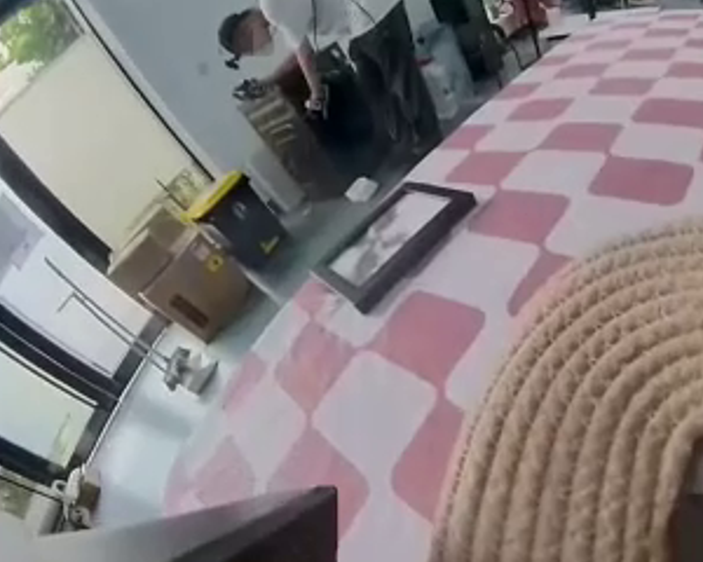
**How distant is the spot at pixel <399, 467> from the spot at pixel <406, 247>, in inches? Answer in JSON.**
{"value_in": 7.4}

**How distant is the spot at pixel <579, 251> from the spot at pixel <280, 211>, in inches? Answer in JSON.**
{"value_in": 115.1}

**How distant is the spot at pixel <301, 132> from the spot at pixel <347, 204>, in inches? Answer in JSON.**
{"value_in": 20.9}

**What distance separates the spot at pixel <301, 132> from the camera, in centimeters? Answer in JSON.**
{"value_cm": 224.3}

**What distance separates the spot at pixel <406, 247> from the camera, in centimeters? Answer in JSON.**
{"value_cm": 31.7}

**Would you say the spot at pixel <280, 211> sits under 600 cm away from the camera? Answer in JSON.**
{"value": true}

